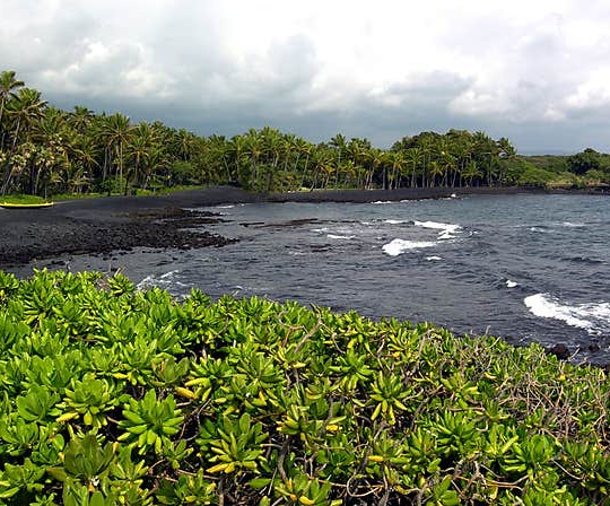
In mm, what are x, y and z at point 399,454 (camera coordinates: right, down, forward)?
(577, 1235, 3334)

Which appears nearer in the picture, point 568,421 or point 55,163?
point 568,421

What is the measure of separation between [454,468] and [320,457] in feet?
2.85

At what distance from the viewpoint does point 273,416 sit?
11.5ft

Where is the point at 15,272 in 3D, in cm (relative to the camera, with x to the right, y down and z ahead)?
(-1367, 97, 2661)

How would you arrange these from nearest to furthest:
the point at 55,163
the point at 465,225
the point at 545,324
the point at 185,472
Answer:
the point at 185,472 → the point at 545,324 → the point at 465,225 → the point at 55,163

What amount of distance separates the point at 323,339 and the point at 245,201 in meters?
74.7

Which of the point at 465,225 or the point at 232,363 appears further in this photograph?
the point at 465,225

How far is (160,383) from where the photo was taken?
3.53m

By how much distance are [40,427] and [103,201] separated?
6352 cm

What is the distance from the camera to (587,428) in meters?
4.44

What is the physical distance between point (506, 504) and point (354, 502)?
923 mm

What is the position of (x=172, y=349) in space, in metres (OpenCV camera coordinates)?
(-1.00, 0.74, 4.21)

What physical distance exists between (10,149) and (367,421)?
6232 cm

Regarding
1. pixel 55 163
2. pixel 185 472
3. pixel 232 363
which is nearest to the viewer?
pixel 185 472

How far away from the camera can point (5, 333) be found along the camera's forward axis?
449 cm

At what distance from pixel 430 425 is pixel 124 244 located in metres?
35.7

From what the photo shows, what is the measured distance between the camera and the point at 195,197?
75.3 meters

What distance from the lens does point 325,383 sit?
3.80m

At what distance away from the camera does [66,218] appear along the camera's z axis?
47180 mm

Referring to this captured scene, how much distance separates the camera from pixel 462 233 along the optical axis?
153ft

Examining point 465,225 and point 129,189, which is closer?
point 465,225

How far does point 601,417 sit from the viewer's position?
186 inches
